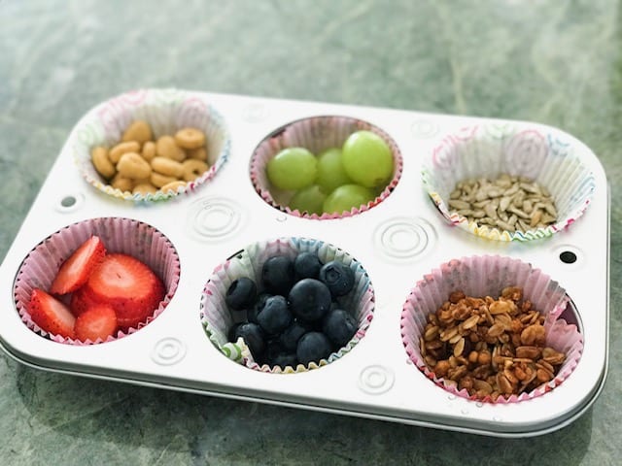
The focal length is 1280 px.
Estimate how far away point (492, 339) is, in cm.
50.8
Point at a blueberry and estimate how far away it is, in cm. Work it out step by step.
Position in the image: (309, 299)
Endpoints: (303, 279), (315, 319)
Span in pixels = sqrt((315 - 303)**2 + (319 - 279)**2) = 42 px
Physical span ~ 1.7 cm
Depth = focal length * physical span / span in pixels = 1280 * 1.7 / 42 = 51.8 cm
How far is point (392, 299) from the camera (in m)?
0.52
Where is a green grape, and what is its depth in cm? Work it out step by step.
Position in the image: (367, 159)
Endpoints: (353, 133), (381, 185)
Span in pixels = sqrt((381 - 353)**2 + (185 - 133)**2) = 59 px
Physical span ~ 2.6 cm
Depth = focal length * physical span / span in pixels = 1280 * 2.6 / 59 = 56.4 cm
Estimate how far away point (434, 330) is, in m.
0.52
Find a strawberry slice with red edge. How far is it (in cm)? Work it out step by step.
Position in the image: (125, 288)
Endpoints: (96, 268), (155, 309)
Span in pixels = sqrt((155 - 96)**2 + (309 - 268)**2) = 72 px
Physical span ~ 3.0 cm
Depth = focal length * physical span / span in pixels = 1280 * 3.0 / 72 = 53.3 cm
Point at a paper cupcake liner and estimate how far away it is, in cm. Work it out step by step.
Position in the image: (482, 286)
Endpoints: (408, 296), (577, 329)
Span in pixels = sqrt((577 - 408)**2 + (329 - 296)**2) = 172 px
Physical span ~ 7.1 cm
Depth = focal length * physical span / span in pixels = 1280 * 7.1 / 172 = 52.8 cm
